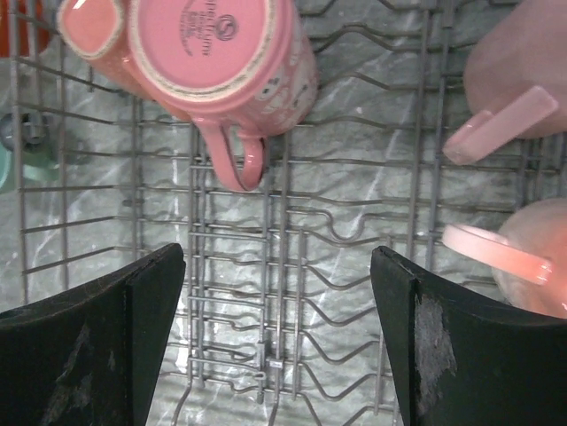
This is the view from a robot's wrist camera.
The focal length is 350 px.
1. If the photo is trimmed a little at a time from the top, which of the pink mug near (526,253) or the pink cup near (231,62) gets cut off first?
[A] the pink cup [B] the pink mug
A
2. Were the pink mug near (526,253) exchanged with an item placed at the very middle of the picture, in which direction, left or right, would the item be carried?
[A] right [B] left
A
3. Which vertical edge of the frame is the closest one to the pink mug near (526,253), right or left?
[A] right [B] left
A
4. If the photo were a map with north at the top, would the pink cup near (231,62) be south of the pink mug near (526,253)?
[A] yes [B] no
B
